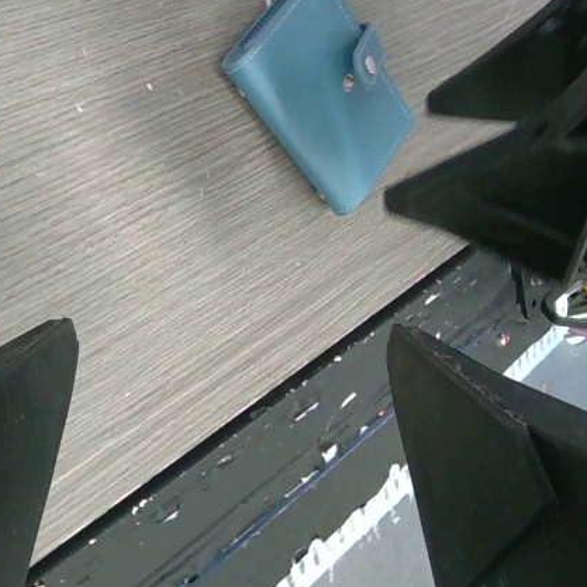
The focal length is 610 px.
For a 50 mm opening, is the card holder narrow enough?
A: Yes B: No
B
